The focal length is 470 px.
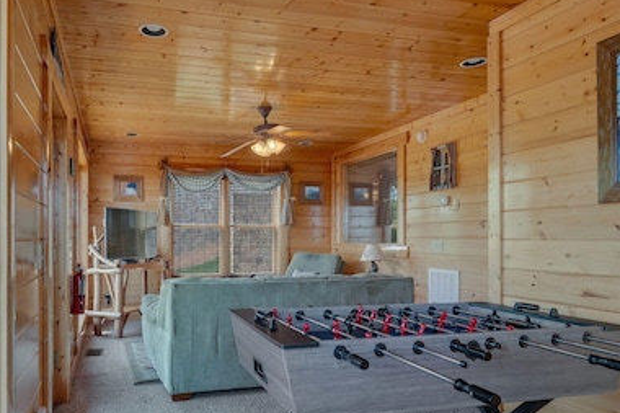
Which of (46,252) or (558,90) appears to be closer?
(46,252)

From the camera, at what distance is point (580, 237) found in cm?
256

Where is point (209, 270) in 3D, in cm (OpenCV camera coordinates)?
(-151, 96, 674)

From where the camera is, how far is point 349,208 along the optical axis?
7084mm

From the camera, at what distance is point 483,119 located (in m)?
4.94

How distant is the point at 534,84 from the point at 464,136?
7.46 ft

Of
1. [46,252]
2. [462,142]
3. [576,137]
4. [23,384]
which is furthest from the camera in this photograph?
[462,142]

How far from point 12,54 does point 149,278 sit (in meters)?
5.36

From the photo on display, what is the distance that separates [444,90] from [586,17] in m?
2.05

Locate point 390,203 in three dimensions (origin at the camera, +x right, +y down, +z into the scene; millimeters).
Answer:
(996, -15, 6364)

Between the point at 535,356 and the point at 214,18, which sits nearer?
the point at 535,356

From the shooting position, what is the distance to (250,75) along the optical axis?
3913 millimetres

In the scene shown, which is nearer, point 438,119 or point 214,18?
point 214,18

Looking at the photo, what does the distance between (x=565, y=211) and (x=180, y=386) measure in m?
2.48

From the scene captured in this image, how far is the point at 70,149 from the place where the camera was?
3538mm

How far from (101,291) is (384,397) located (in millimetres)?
4823

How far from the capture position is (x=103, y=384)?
3227 mm

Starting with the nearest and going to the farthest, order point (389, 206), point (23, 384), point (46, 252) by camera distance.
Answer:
point (23, 384) < point (46, 252) < point (389, 206)

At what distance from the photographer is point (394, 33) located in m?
3.34

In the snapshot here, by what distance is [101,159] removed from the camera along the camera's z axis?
6180mm

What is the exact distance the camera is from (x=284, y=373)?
1.49m

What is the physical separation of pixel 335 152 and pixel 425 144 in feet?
6.13

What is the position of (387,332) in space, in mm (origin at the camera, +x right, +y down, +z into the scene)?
(298, 510, 1912)
